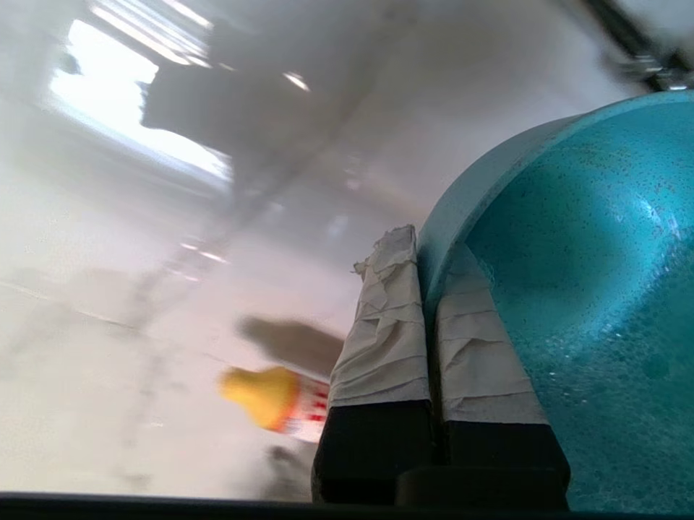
> Compare pixel (231, 292) with pixel (329, 334): which one is closer to the camera? Tell me briefly.
Of pixel (329, 334) and pixel (231, 292), the one nearer the lens is pixel (231, 292).
> Does pixel (250, 172) sit beyond the 31 centimetres mark from the camera?
yes
> Report the depth value at pixel (314, 161). Tell me briefly.
Pixel (314, 161) has a depth from the camera of 40.8 centimetres.
> Give the depth of pixel (252, 234) relative to the camera. Tell me briefly.
In camera coordinates, pixel (252, 234) has a depth of 42.1 centimetres.
